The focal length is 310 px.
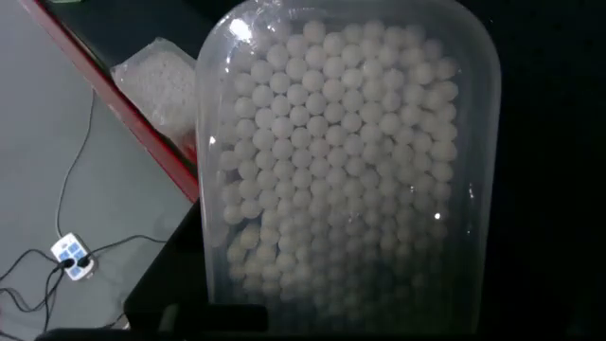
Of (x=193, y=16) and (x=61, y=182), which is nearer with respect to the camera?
(x=193, y=16)

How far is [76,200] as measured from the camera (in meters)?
1.258

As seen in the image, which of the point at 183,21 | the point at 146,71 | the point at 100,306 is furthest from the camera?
the point at 100,306

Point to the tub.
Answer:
(346, 161)

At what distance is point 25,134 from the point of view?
135.9 cm

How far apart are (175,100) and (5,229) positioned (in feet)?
4.817

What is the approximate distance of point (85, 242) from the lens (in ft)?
3.939

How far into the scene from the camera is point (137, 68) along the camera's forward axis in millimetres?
275

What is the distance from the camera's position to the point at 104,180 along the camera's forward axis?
128.7cm

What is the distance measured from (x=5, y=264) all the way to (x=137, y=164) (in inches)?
23.28

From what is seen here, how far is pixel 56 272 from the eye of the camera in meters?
1.155

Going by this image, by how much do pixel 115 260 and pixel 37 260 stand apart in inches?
11.37

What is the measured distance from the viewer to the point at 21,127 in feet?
4.490

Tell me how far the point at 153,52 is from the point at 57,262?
1.274m

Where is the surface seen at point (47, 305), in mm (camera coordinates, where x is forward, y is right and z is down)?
(1115, -931, 497)

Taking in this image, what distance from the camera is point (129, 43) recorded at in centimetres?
41.0

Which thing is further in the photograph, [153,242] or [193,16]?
[153,242]

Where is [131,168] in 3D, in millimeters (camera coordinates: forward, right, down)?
(1300, -728, -4)
